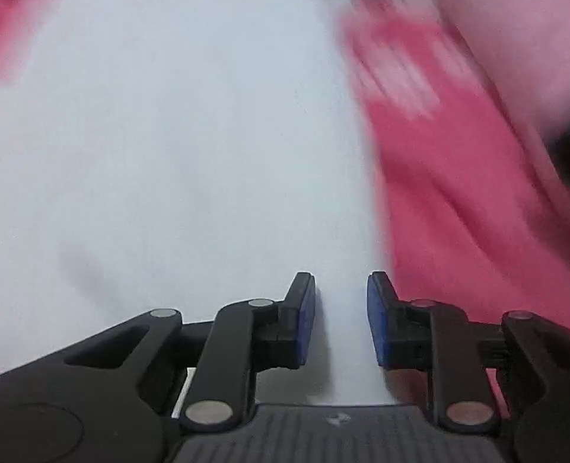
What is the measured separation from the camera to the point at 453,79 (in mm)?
273

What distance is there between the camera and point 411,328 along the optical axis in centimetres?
9.6

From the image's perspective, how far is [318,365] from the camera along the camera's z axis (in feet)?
0.50

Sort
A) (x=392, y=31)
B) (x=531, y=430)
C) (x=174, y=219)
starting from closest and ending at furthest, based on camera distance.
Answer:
(x=531, y=430), (x=174, y=219), (x=392, y=31)

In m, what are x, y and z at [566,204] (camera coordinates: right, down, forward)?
(0.144, -0.011, 0.195)

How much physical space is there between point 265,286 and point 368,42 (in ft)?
0.66

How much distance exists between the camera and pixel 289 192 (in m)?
0.21

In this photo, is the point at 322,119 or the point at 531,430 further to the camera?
the point at 322,119

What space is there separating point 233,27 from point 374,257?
196mm

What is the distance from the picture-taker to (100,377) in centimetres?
6.9

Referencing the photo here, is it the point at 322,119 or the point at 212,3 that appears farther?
the point at 212,3

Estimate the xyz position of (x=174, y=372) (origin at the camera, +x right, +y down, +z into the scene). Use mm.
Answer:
(-23, 29, 85)

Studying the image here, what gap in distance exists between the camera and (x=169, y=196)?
226 millimetres

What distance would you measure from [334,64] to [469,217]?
12.1 cm

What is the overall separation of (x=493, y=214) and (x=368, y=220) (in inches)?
2.84

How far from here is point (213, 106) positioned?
0.825 feet

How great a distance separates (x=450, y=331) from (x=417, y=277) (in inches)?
4.56

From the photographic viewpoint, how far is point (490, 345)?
8.1 centimetres

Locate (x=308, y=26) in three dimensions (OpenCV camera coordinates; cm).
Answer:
(1.3, -13.5, 27.2)

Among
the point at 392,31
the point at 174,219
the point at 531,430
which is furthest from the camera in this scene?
the point at 392,31

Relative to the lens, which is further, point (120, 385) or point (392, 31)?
point (392, 31)

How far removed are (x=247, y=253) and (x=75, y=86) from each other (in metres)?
0.20

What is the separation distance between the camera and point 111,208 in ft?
0.75
